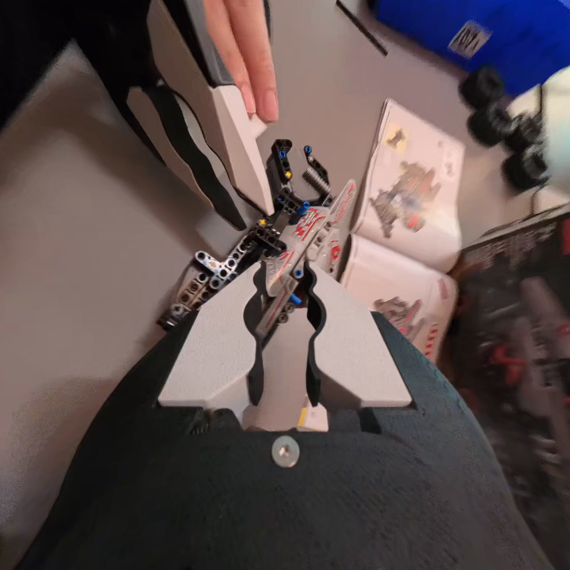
Prompt: Estimate the distance between the camera and the blue bin at (493, 40). (in centimeters) A rough figure will do. Reply in plain English.
Response: From the viewpoint of this photo, the blue bin at (493, 40) is 32 centimetres away.

Prompt: What's the depth of the surface at (130, 1) in this frame in centimeters? A rough figure will do. Reply in plain English.
Response: Relative to the camera, the surface at (130, 1) sits at a depth of 11 centimetres.

Prompt: Is the open instruction booklet at (410, 185) further back in the scene than the model at (308, 228)? True or false?
Response: True.

Prompt: Check whether the surface at (487, 69) lies at a greater depth than the surface at (97, 271). True or false?
Response: True.

Prompt: As seen in the photo, which lies farther from the camera: the surface at (153, 256) or the surface at (476, 3)? Reply in plain English.
Response: Of the pair the surface at (153, 256) and the surface at (476, 3), the one farther out is the surface at (476, 3).

